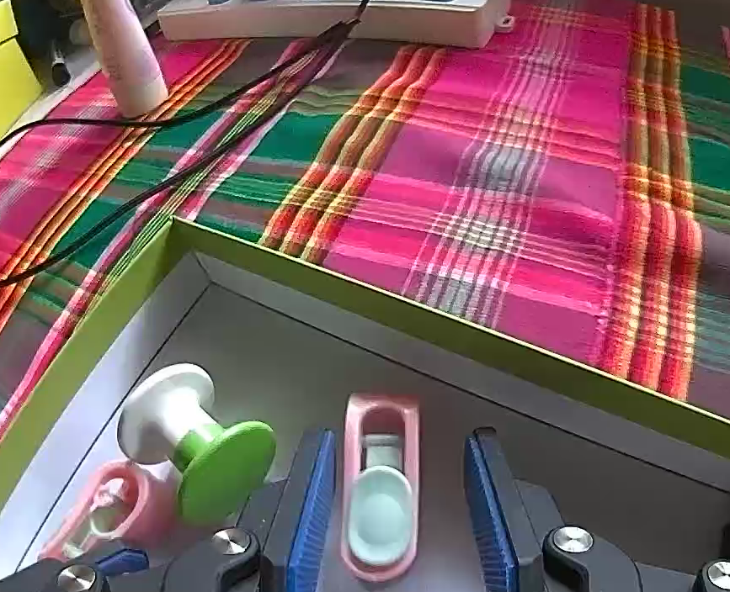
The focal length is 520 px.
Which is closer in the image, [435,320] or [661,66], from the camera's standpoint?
[435,320]

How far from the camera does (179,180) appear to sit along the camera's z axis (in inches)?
9.13

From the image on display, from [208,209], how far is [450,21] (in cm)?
16.6

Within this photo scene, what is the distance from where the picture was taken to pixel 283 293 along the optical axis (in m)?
0.156

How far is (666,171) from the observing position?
189 millimetres

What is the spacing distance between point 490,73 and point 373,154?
0.087 m

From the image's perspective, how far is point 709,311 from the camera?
0.479 ft

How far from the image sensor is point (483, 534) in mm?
91

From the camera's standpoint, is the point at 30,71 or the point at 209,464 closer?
the point at 209,464

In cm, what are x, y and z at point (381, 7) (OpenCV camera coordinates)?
(0.8, -16.6, 26.5)

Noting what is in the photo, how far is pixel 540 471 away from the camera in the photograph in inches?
5.01

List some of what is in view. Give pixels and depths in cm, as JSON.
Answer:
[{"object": "pink clip", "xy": [382, 488], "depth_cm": 11.2}]

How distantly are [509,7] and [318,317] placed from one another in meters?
0.263

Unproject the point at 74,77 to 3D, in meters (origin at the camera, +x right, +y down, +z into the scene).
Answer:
(-0.248, -0.186, 0.362)

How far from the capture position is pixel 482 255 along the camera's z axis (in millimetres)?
174

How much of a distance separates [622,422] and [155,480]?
12.5 cm

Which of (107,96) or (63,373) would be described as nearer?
(63,373)

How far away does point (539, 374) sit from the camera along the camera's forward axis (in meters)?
0.117
